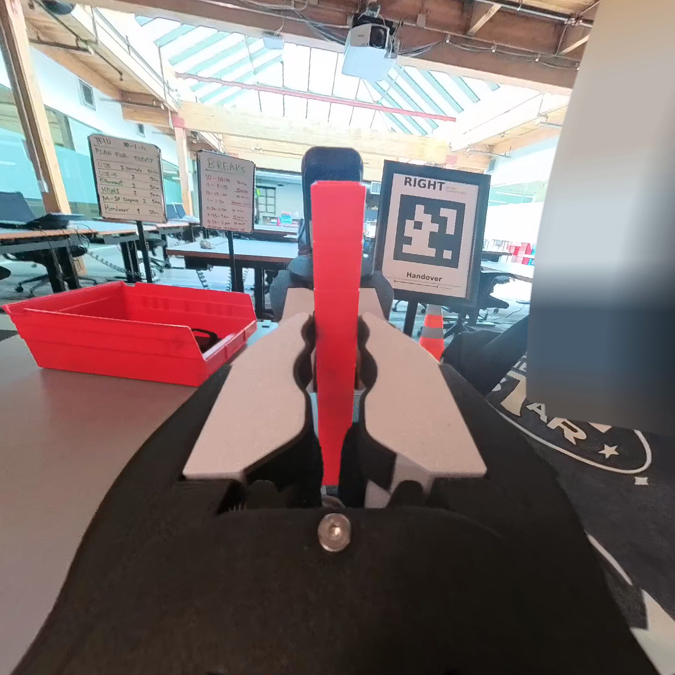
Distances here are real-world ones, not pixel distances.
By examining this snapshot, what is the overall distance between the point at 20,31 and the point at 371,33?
3.610 m

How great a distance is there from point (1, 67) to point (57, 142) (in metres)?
0.872

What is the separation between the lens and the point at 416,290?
641 millimetres

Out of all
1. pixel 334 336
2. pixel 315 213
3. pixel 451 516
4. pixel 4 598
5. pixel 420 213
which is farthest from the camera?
pixel 420 213

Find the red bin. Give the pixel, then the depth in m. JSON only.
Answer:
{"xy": [109, 336], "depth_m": 0.403}

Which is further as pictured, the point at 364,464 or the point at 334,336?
the point at 334,336

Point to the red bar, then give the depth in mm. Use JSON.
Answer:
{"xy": [336, 255], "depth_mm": 112}

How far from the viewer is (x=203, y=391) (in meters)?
0.084

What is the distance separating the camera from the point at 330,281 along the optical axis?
0.116 m

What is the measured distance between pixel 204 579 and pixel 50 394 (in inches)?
20.15

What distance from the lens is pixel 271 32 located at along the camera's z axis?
314.4 cm

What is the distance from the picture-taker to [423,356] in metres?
0.098

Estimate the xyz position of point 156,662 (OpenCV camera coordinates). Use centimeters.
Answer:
(-2.4, 4.2, 3.7)

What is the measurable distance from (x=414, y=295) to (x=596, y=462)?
478 millimetres

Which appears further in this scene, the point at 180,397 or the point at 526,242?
the point at 526,242

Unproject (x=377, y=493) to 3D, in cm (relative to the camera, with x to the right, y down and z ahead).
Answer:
(3.1, 12.1, 21.9)

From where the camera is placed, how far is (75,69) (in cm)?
444.1

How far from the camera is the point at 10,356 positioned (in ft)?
1.563

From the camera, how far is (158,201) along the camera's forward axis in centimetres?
131.1
